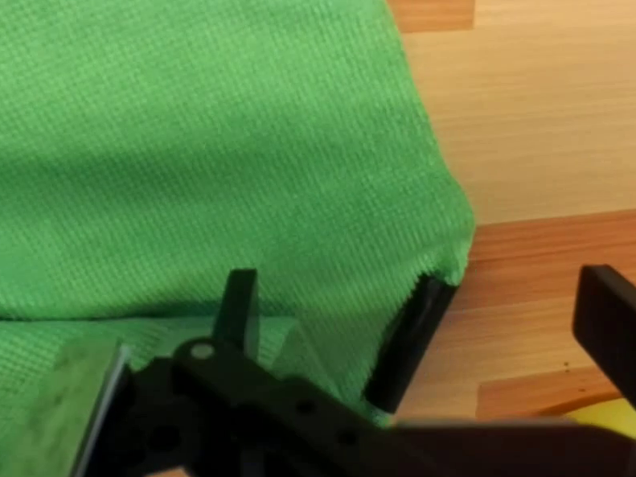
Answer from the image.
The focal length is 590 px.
Q: i need the depth for the cloth at column 127, row 135
A) 32 cm B) 16 cm
A: B
Q: Tell me the distance from the viewpoint to the spot at column 8, row 0.
A) 10 cm B) 15 cm
A: B
Q: What depth would a depth sensor at the camera report for the spot at column 629, row 55?
A) 57 cm B) 18 cm C) 32 cm
A: B
Q: how much behind the spot at column 605, row 310 is the spot at column 468, row 59
A) 3 cm B) 1 cm
A: A
Q: i need the depth for the spot at column 141, row 202
A) 17 cm B) 9 cm
A: A
Q: I need to know which is nearer the camera, the spot at column 22, row 231 or the spot at column 576, row 186.
A) the spot at column 576, row 186 B) the spot at column 22, row 231
A: B
Q: Compute the norm of the vector from the cloth at column 127, row 135 to the spot at column 22, row 231.
A) 1 cm B) 4 cm C) 2 cm
A: B
